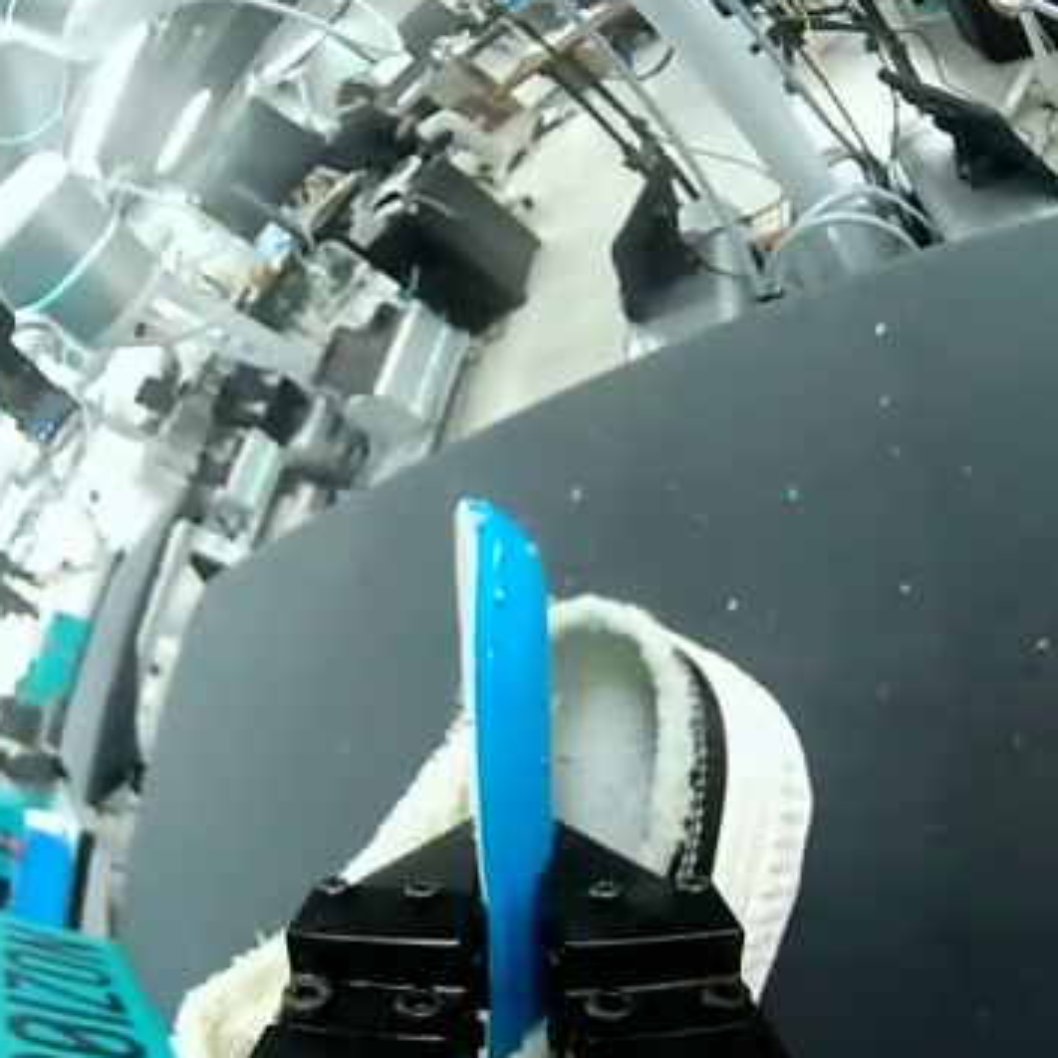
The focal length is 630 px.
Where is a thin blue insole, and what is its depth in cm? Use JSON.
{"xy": [497, 739], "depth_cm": 8.8}
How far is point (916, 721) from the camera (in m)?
0.120
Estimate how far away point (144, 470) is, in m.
4.156
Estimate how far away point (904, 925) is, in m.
0.103
